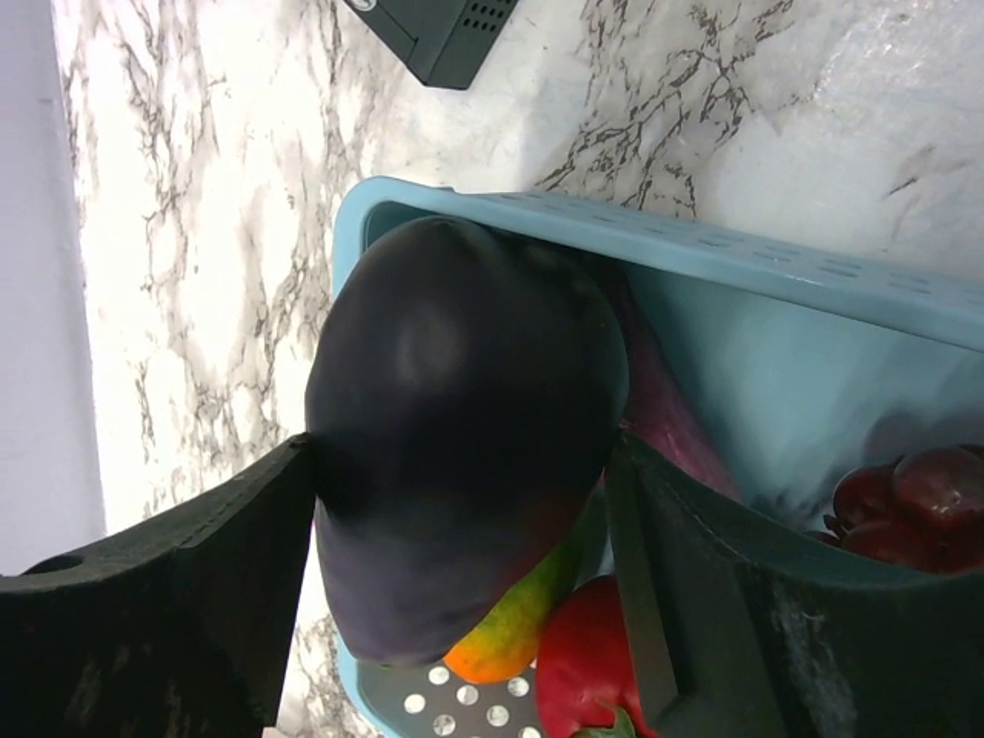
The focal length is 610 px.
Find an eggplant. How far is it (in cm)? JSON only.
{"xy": [466, 395], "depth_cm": 11.1}
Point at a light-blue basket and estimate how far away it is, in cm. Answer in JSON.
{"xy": [821, 365], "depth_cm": 18.1}
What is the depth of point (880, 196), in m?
0.162
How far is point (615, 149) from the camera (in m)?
0.197
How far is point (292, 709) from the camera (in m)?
0.062
